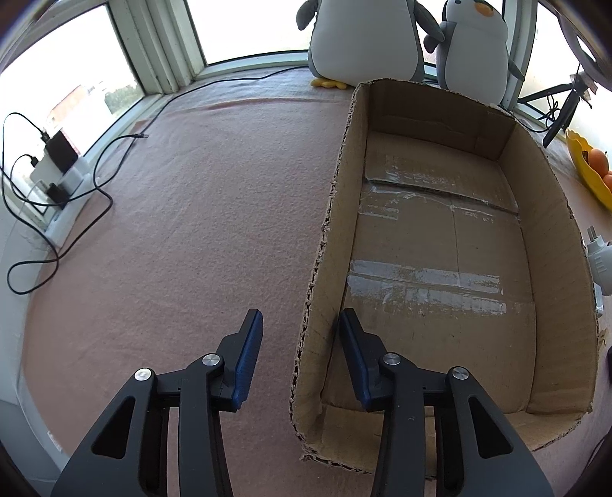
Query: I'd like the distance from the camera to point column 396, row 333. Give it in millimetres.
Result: About 122 mm.
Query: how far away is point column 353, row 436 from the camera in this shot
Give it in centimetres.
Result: About 9.9 cm.
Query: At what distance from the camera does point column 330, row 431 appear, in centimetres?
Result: About 10.3 cm.
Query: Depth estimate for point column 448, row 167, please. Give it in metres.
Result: About 0.178 m.
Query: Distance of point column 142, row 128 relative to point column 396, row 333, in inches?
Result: About 19.0 in.
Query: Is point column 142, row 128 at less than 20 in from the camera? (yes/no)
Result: Yes.
